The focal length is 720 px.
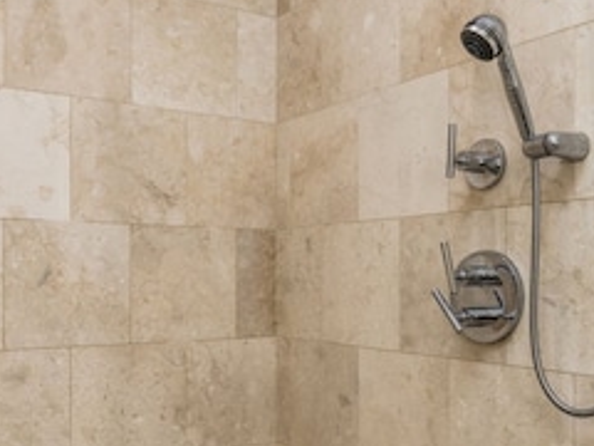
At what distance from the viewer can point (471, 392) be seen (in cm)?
149

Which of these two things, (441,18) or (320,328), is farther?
(320,328)

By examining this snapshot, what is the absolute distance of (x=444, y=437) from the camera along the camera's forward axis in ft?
5.09

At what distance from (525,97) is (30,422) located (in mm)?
1359

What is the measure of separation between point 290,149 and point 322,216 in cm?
26

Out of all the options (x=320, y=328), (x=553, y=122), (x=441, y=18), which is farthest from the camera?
(x=320, y=328)

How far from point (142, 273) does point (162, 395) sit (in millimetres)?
336

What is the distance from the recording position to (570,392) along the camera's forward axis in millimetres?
1288

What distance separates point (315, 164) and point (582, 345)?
947 millimetres

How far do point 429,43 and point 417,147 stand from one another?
23cm

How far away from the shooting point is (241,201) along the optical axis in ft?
6.90

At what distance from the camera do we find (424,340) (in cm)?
162

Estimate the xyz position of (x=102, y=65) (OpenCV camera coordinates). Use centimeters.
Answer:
(-51, -40, 191)

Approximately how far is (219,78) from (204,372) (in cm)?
84

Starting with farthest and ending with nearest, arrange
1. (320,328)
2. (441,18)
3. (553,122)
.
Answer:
1. (320,328)
2. (441,18)
3. (553,122)

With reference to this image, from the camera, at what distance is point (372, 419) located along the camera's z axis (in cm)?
176

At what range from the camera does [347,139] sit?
1.89 meters

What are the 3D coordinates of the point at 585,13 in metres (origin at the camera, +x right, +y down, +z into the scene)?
(0.52, -0.37, 1.32)

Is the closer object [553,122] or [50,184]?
[553,122]

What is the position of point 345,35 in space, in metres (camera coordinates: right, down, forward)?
(0.13, -0.49, 1.93)

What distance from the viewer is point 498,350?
4.73 feet

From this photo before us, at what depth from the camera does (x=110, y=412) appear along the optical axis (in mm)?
1845
